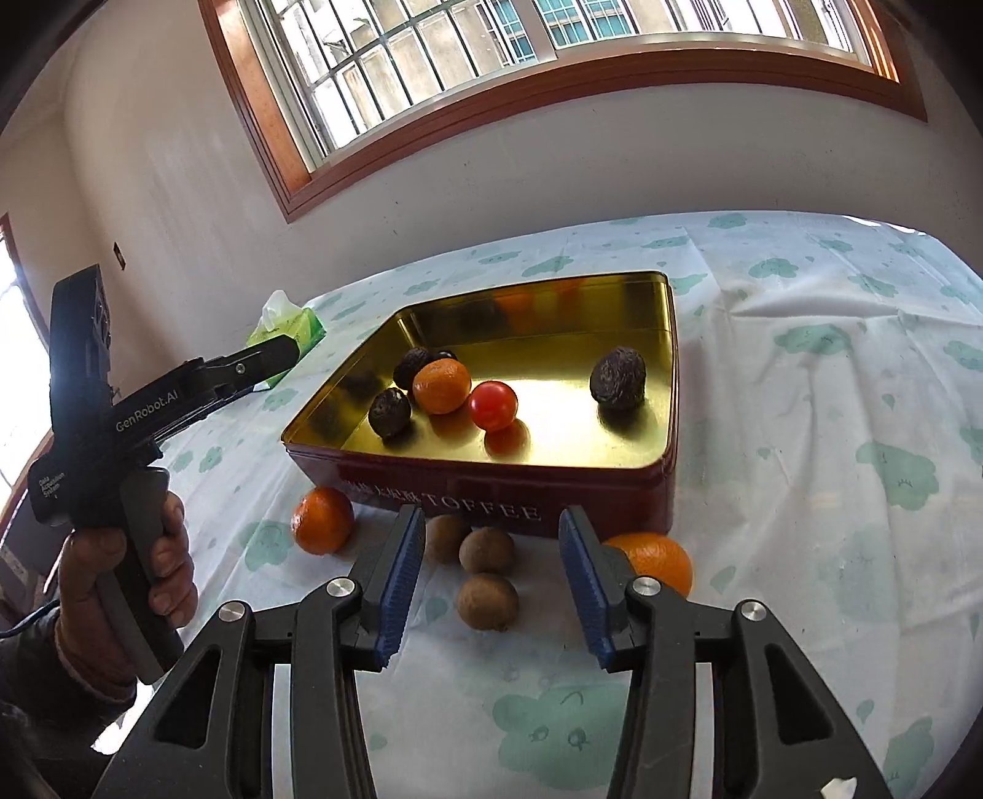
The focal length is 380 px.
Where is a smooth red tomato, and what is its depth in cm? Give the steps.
Position in the image: (493, 403)
Edge pixels: (486, 381), (500, 429)
Span in the image = sqrt((500 - 486)**2 + (429 - 381)**2) = 50 px
Real span ~ 3.1 cm
Distance from the camera = focal length * real span / span in the image = 380 * 3.1 / 50 = 23.6 cm
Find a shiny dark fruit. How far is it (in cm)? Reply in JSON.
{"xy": [619, 373], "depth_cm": 19.9}
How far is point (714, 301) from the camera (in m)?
0.249
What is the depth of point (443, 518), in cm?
17.4
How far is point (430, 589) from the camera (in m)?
0.167
